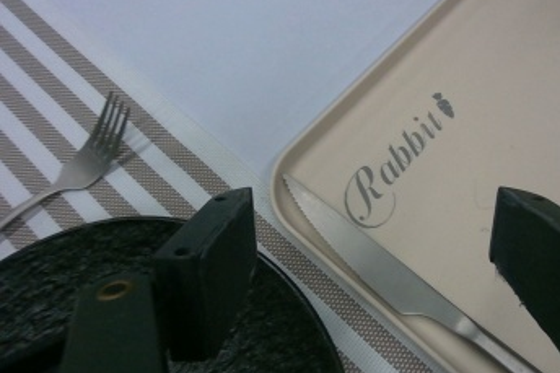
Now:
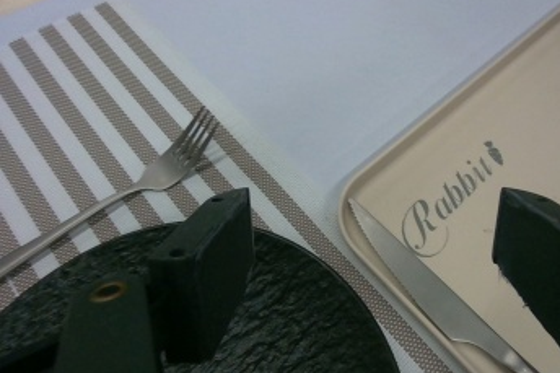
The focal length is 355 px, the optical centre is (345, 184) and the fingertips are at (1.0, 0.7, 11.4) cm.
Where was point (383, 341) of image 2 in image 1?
[318, 325]
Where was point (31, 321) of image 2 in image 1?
out of view
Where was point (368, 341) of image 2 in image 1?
[304, 326]
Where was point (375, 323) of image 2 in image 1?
[309, 307]
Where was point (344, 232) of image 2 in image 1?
[276, 209]
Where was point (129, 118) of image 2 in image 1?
[38, 111]
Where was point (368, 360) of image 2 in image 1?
[306, 347]
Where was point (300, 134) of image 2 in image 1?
[229, 110]
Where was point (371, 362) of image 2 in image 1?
[309, 349]
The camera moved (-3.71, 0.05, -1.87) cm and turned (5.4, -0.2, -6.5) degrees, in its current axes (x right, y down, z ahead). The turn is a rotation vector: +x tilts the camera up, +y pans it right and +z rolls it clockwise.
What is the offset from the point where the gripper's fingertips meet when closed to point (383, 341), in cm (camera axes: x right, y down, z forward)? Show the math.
Same point in image 1: (318, 325)
Lens distortion: small
With the camera's turn undone = (318, 325) rotated by (-5.4, 0.2, 6.5) degrees = (300, 361)
Parallax in x = 300 - 383 = -83 px
Pixels from centre = 300 - 345 = -45 px
Depth = (focal length · move right - pixels from centre · move ahead) / parallax = (355 · (-3.71) - (-45) · (-1.87)) / (-83) = (-1317.05 - 84.15) / (-83) = -1401.2 / (-83) = 16.9 cm
Right of the camera = (x - centre x) · depth / focal length = (383 - 345) · 16.9 / 355 = 1.8 cm
Down from the camera = (y - centre y) · depth / focal length = (341 - 184) · 16.9 / 355 = 7.5 cm
From the fingertips = (right, down, depth) - fingertips = (1.8, 7.5, 16.9) - (1.0, 0.7, 11.4) = (0.8, 6.8, 5.5) cm
Between the fingers? no
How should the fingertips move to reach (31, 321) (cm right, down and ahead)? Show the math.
Same point in image 1: out of view, so can't triangulate
Depth by eye ≈ 16.8 cm
Right of the camera ≈ -15.0 cm
Down from the camera ≈ 6.6 cm
From the fingertips = (right, down, depth) - fingertips = (-15.0, 6.6, 16.8) - (1.0, 0.7, 11.4) = (-16.0, 5.9, 5.4) cm
Between the fingers? no
